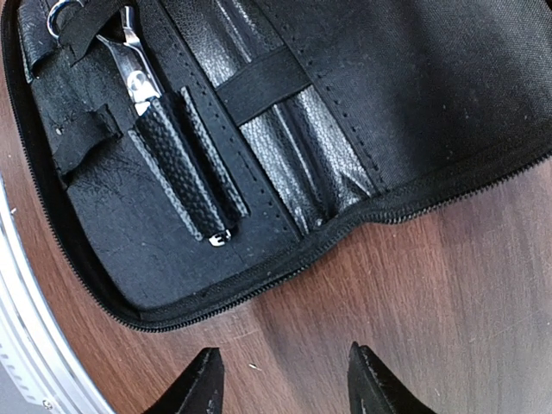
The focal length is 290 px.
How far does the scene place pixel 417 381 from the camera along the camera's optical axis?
0.118 metres

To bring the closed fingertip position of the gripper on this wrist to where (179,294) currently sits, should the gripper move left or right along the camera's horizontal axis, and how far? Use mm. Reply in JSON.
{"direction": "left", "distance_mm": 43}

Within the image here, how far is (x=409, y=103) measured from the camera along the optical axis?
3.14 inches

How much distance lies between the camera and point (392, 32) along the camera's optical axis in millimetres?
73

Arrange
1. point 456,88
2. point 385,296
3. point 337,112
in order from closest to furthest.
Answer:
1. point 456,88
2. point 337,112
3. point 385,296

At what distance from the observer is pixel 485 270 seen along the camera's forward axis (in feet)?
0.350

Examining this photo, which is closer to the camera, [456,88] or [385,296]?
[456,88]

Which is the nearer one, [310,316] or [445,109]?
[445,109]

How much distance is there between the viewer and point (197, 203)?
0.338ft

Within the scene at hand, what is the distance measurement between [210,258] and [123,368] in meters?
0.101

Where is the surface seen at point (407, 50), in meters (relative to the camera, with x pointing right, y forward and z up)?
(0.038, 0.073, 0.046)

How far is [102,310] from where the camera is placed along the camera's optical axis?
0.129 m

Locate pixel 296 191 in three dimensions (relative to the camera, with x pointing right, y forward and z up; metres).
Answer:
(0.006, 0.103, 0.005)

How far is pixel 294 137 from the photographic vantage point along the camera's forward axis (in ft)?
0.324

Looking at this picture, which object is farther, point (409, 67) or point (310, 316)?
point (310, 316)

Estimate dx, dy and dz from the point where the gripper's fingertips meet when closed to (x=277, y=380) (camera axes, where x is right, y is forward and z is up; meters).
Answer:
(-0.003, 0.032, -0.030)

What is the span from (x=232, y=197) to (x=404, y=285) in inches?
3.08

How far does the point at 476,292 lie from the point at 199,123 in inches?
5.42

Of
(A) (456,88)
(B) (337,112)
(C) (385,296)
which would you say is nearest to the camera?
(A) (456,88)

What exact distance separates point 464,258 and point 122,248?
14.6cm

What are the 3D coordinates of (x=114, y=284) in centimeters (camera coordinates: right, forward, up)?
(-7.5, 11.5, -3.6)

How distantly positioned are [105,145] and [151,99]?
0.094 ft

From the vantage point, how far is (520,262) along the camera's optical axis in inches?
4.11

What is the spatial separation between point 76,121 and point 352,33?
111 mm

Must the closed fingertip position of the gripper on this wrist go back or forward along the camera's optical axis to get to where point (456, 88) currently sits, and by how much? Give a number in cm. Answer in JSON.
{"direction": "back", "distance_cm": 2.2}

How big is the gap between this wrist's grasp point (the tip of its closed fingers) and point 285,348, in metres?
0.030

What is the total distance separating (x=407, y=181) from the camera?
88 mm
